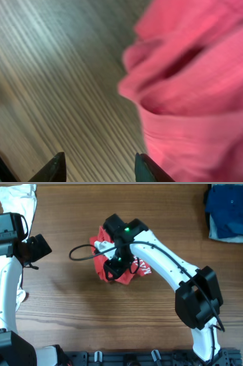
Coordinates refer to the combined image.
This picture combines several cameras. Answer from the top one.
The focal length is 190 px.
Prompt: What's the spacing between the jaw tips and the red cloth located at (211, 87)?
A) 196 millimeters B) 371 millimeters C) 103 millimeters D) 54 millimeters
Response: C) 103 millimeters

